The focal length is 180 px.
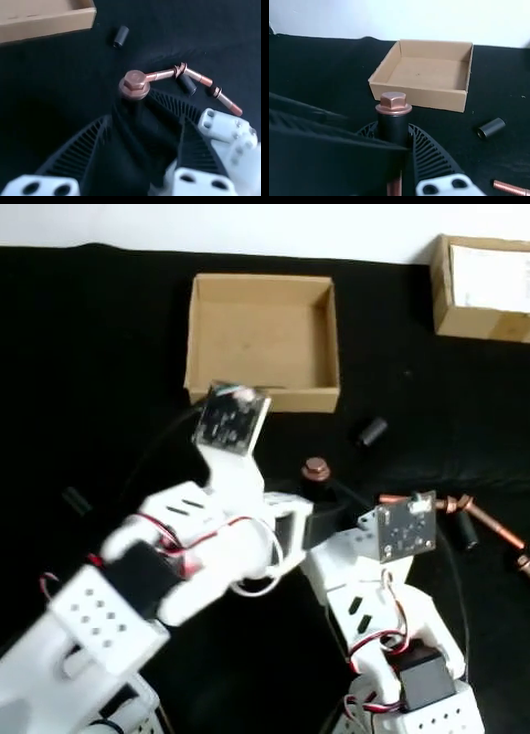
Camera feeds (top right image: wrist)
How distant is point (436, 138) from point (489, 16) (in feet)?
0.89

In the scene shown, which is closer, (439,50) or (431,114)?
(431,114)

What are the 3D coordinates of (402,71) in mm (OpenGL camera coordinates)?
(10, 49, -377)

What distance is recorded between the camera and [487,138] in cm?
24.3

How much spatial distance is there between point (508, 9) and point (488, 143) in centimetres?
26.3

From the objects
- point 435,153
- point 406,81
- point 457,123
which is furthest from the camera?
point 406,81

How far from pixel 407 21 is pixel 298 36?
381 mm

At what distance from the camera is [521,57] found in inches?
14.37

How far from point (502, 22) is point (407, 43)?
0.625 feet

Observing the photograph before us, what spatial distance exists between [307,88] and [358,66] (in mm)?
115

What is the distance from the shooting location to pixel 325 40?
1.795 feet

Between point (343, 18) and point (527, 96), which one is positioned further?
point (343, 18)

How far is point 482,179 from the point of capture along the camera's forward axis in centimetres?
21.2

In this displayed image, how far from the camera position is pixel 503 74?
0.34 meters

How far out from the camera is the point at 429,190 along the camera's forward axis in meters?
0.07

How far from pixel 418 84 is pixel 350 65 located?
0.17 metres

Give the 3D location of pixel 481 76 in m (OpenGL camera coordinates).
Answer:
(0.155, 0.035, -0.342)

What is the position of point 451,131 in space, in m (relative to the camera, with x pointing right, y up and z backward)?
(0.077, -0.052, -0.265)

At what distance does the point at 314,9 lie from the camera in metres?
0.49

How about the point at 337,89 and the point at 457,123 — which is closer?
the point at 457,123

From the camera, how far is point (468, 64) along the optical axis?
1.187 feet

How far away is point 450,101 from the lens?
0.895ft

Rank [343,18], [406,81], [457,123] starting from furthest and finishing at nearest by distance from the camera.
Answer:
1. [343,18]
2. [406,81]
3. [457,123]
